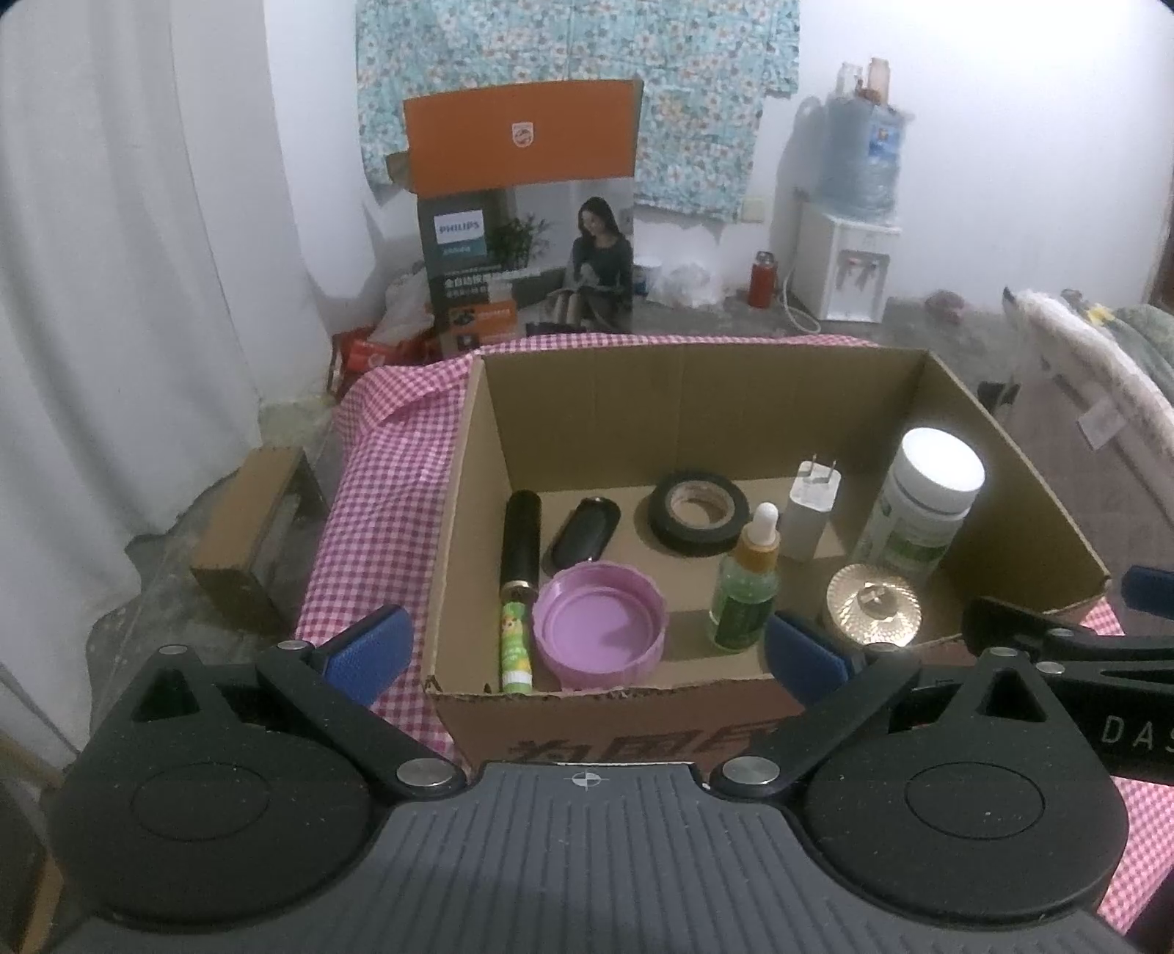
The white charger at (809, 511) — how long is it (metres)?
0.062
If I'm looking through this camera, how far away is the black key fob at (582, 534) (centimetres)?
33.6
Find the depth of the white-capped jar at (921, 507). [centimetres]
23.7
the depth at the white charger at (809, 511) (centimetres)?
30.2
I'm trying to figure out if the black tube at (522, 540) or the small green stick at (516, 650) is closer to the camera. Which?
small green stick
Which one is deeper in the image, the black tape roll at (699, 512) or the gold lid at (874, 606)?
black tape roll
